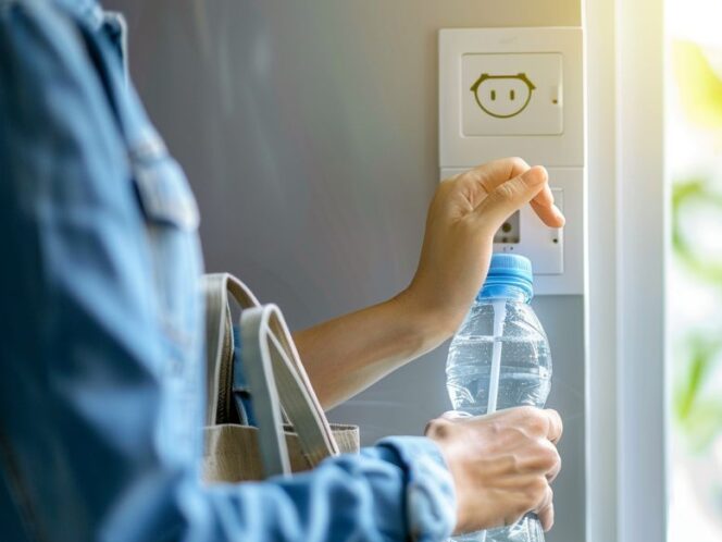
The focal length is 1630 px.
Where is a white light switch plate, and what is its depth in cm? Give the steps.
Pixel: (520, 131)
Endpoints: (492, 28), (567, 293)
Size in the image = √((567 − 492)² + (293 − 28)²) = 275 px
Physical size ≈ 16.5 cm
Distance = focal length × physical size / size in the image = 1630 × 16.5 / 275 = 97.8 cm
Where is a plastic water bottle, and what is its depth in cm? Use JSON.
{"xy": [485, 387], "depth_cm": 103.1}
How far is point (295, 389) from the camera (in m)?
0.732
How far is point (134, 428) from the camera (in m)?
0.593
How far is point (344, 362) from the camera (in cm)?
92.1
